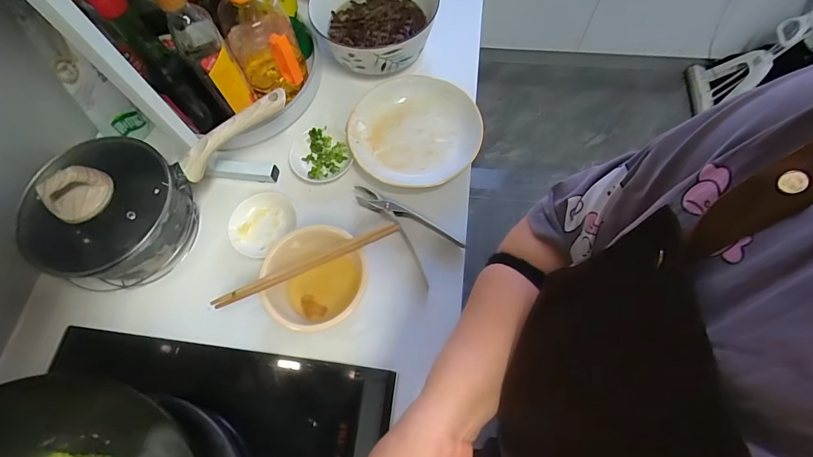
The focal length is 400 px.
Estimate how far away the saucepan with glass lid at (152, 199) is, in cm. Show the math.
Edges: (32, 177), (280, 109)
True span ≈ 34.0 cm
Apparent span = sqrt((280 - 32)^2 + (177 - 109)^2) = 257 px
Distance = focal length * true span / apparent span = 400 * 34.0 / 257 = 52.9 cm
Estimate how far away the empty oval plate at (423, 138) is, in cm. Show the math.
Edges: (346, 131), (483, 131)
True span ≈ 21.0 cm
Apparent span = 483 - 346 = 137 px
Distance = focal length * true span / apparent span = 400 * 21.0 / 137 = 61.3 cm
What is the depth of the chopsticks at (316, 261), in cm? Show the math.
Edges: (211, 307), (399, 225)
True span ≈ 24.7 cm
Apparent span = sqrt((399 - 211)^2 + (307 - 225)^2) = 205 px
Distance = focal length * true span / apparent span = 400 * 24.7 / 205 = 48.2 cm
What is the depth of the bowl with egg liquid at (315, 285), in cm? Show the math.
Edges: (259, 276), (366, 276)
True span ≈ 13.5 cm
Apparent span = 366 - 259 = 107 px
Distance = focal length * true span / apparent span = 400 * 13.5 / 107 = 50.5 cm
